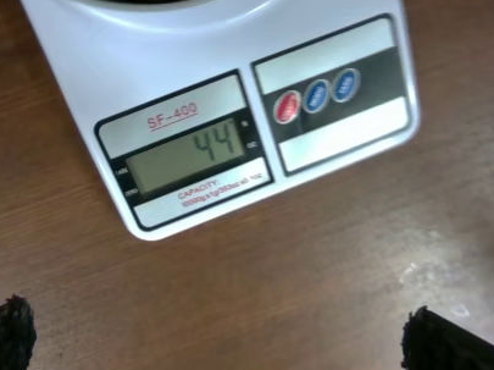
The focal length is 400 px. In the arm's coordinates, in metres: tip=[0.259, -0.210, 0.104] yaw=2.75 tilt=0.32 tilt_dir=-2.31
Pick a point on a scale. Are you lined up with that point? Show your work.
Scale: pixel (238, 88)
Spot straight below the gripper: (201, 227)
Error right in the picture ≈ 0.015 m
Error up in the picture ≈ 0.065 m
Picture right, in the arm's axes = (cos(yaw), sin(yaw)) = (cos(2.75), sin(2.75)) = (-0.924, 0.382)
Picture up, in the arm's axes = (-sin(yaw), cos(yaw)) = (-0.382, -0.924)
Move = error right * picture right + error up * picture up = 0.015 * (-0.924, 0.382) + 0.065 * (-0.382, -0.924) = (-0.039, -0.054) m
New position = tip + move = (0.259, -0.210) + (-0.039, -0.054) = (0.220, -0.264) m
Length of the move = sqrt((-0.039)^2 + (-0.054)^2) = 0.067 m
Lined up (within 0.02 m)? 0.067 >= 0.02, so no
